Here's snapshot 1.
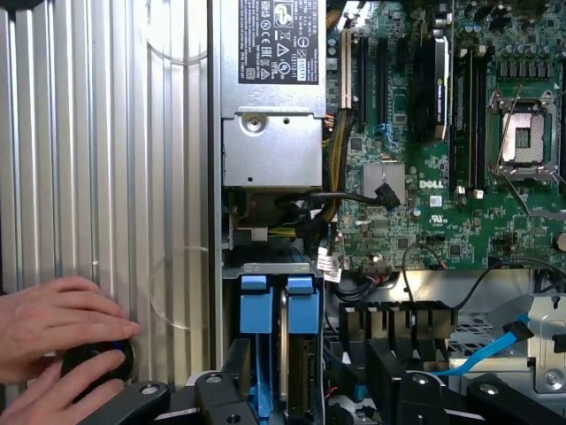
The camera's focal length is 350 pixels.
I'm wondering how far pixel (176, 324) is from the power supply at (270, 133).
Around 0.271 metres.
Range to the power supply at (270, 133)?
About 0.221 metres.
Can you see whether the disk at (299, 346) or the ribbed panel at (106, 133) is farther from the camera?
The ribbed panel is further.
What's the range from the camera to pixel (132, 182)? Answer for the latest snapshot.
It's 0.392 metres away.
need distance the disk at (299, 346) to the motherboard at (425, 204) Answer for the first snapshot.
Best guess: 0.223 metres.
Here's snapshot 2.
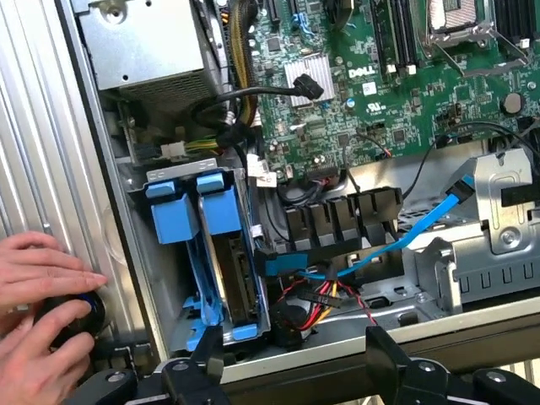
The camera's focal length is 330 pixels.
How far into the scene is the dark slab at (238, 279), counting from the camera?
About 0.224 metres.
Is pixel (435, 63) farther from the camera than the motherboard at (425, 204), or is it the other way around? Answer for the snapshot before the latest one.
The motherboard at (425, 204), by depth.
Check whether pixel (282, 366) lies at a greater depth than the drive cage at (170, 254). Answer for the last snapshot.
No.
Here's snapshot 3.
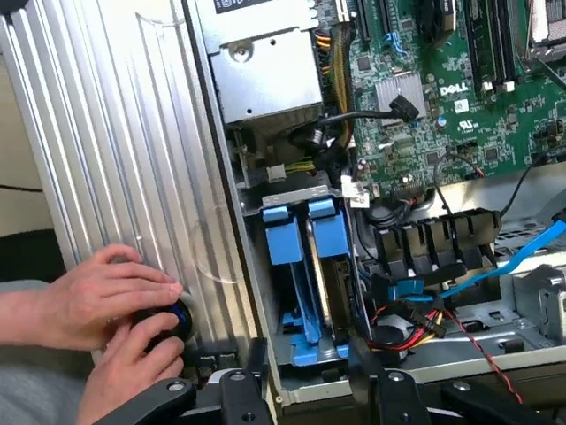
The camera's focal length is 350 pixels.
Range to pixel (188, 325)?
0.398 metres.
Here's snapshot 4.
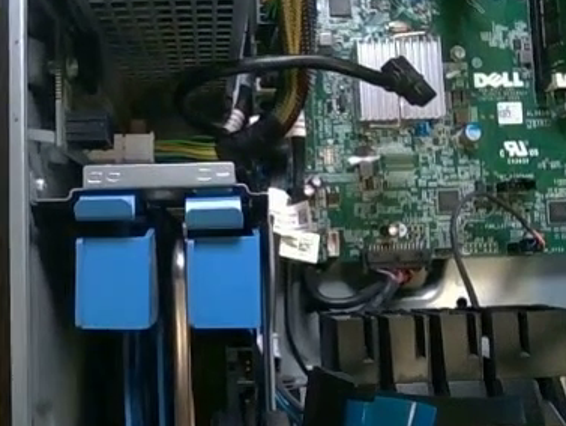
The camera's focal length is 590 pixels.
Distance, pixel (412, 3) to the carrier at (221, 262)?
It comes to 0.222 metres.
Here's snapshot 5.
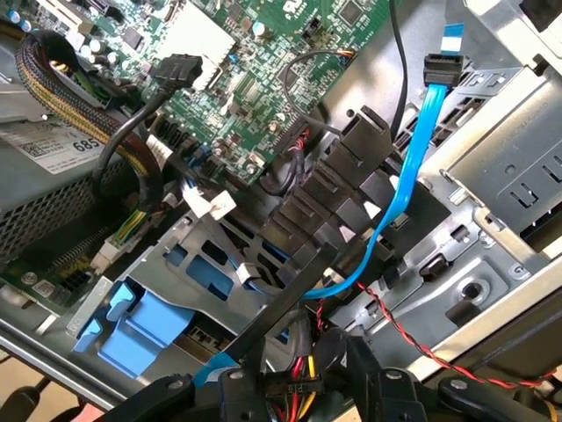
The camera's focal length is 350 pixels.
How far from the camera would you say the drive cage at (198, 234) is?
0.230 metres, roughly.
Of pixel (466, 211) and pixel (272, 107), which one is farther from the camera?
Pixel (272, 107) is farther.
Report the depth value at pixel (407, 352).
Pixel (407, 352) sits about 0.165 metres away.
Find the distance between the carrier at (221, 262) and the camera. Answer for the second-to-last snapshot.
0.170 metres, roughly.
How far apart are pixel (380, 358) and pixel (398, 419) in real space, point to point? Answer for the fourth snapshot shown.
The distance is about 0.114 metres.
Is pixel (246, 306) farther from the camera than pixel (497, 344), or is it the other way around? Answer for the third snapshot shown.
pixel (246, 306)
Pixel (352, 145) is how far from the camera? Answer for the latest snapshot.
Maybe 0.193 metres.
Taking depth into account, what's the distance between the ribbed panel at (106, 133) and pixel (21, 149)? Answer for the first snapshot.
My estimate is 0.095 metres.
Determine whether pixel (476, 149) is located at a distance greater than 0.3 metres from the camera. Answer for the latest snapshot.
No.
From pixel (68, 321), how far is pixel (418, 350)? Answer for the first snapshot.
My estimate is 0.325 metres.
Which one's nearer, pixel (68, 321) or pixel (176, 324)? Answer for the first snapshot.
Looks like pixel (68, 321).
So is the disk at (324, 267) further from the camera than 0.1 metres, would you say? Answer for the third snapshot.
Yes.
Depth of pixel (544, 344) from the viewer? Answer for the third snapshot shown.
Somewhere near 0.244 metres.
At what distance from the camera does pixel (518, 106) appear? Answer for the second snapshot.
About 0.344 metres.
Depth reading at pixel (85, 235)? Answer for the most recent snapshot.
I'd estimate 0.241 metres.
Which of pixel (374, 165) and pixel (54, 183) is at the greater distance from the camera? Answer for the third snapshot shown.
Pixel (54, 183) sits farther back.
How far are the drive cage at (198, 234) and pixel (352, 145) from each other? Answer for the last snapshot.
It's about 0.114 metres.
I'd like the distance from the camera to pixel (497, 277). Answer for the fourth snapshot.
Estimated at 0.342 metres.
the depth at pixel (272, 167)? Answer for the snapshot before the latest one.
Depth: 0.270 metres.
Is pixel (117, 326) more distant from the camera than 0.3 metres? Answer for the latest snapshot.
No.
